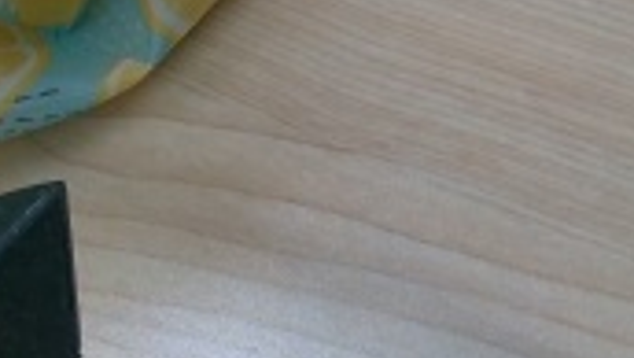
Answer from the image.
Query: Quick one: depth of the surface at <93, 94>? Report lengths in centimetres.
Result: It's roughly 15.4 centimetres from the lens.
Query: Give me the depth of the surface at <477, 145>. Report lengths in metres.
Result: 0.156 metres from the camera.
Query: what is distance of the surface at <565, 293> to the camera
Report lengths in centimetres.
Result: I'd estimate 14.0 centimetres.
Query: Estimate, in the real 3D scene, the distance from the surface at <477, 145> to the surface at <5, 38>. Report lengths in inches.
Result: Around 3.7 inches, point to point.
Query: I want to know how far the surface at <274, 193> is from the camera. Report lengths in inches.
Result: Depth: 6.1 inches.
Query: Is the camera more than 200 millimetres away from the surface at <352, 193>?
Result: No
